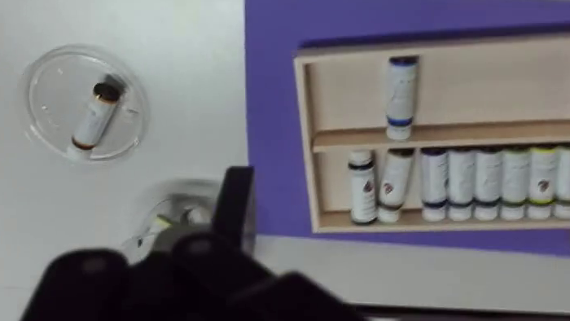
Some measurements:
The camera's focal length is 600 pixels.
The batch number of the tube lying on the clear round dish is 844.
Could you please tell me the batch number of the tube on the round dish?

It's 844.

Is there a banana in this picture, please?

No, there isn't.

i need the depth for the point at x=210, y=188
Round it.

24 inches

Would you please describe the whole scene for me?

The view looks onto a pale surface partly covered by something purple, with a two-level holder of small, mostly white tubes or bottles on the right. On the left, another small tube with a dark cap lies on a clear round dish. Dark, blurry gripper parts fill the lower left, near a blurry clear container.

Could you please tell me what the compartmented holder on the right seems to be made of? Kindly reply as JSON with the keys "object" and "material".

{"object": "compartmented holder", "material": "light wood"}

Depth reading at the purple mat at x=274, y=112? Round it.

22 inches

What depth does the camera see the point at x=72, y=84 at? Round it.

22 inches

